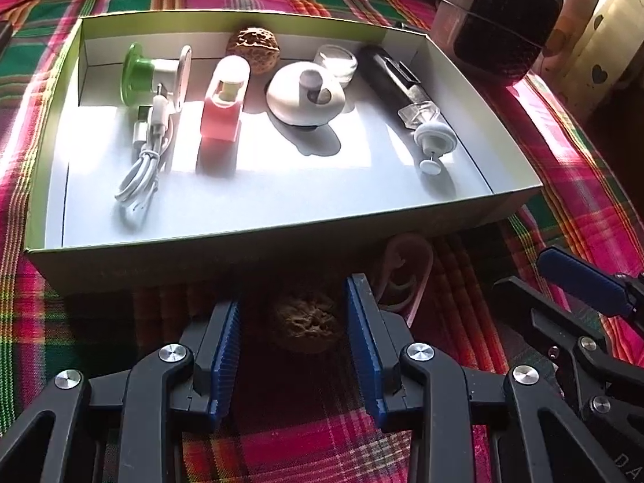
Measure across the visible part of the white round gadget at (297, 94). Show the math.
Real size ≈ 4.3 cm
Edges: (265, 94), (344, 94)
Size in pixels = 344 − 265 = 79 px
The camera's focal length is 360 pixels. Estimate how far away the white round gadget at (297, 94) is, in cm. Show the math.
Distance from the camera = focal length × real size ÷ size in pixels = 360 × 4.3 ÷ 79 = 19.6 cm
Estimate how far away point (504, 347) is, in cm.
14.2
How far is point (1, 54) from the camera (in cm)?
17.4
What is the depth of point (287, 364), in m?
0.119
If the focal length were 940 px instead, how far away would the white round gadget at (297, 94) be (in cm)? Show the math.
Distance from the camera = focal length × real size ÷ size in pixels = 940 × 4.3 ÷ 79 = 51.2 cm
